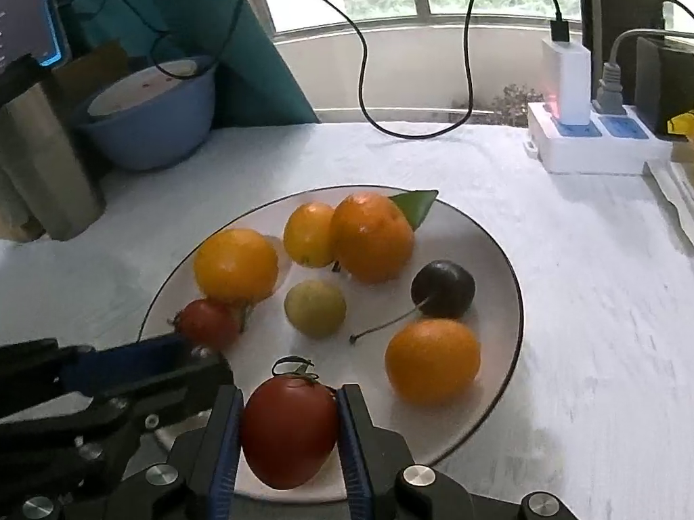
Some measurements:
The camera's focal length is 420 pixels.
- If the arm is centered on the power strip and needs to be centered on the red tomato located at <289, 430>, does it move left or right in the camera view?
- Left.
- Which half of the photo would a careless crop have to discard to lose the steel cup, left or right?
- Left.
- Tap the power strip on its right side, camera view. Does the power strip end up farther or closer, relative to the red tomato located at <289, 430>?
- Closer.
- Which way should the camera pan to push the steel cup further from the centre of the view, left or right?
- Right.
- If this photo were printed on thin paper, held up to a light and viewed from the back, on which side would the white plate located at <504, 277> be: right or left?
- Left.
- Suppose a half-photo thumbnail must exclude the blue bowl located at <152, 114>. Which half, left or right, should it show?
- Right.
